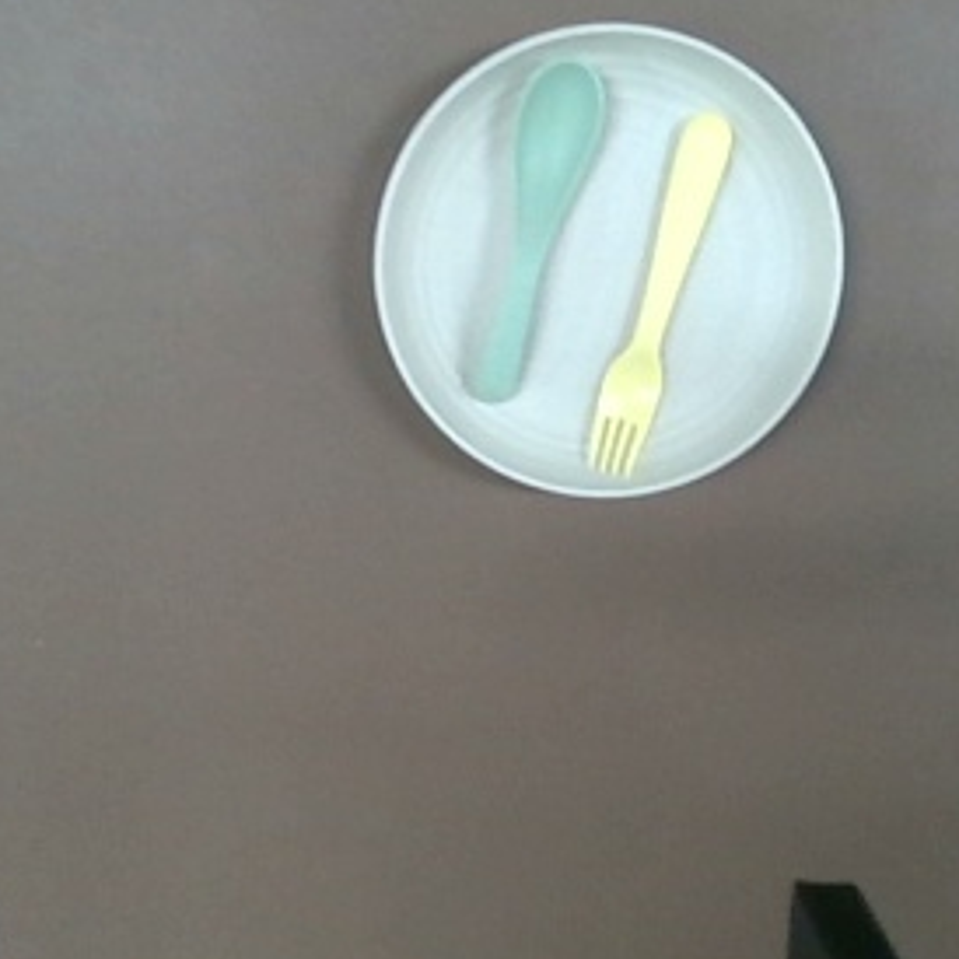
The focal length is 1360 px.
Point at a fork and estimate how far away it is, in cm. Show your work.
Pixel: (631, 386)
Opposite edges: (606, 475), (717, 113)
Apparent size = sqrt((717 - 606)**2 + (475 - 113)**2) = 379 px
True size ~ 16.2 cm
Depth = focal length * true size / apparent size = 1360 * 16.2 / 379 = 58.1 cm
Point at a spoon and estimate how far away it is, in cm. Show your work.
Pixel: (561, 113)
Opposite edges: (507, 397), (572, 61)
Apparent size = sqrt((572 - 507)**2 + (397 - 61)**2) = 342 px
True size ~ 14.5 cm
Depth = focal length * true size / apparent size = 1360 * 14.5 / 342 = 57.7 cm
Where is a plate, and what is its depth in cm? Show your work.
Pixel: (757, 309)
Opposite edges: (609, 26), (609, 495)
Apparent size = 495 - 26 = 469 px
True size ~ 20.0 cm
Depth = focal length * true size / apparent size = 1360 * 20.0 / 469 = 58.0 cm
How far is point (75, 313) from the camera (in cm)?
59.0
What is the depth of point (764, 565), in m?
0.63
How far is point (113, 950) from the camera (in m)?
0.64
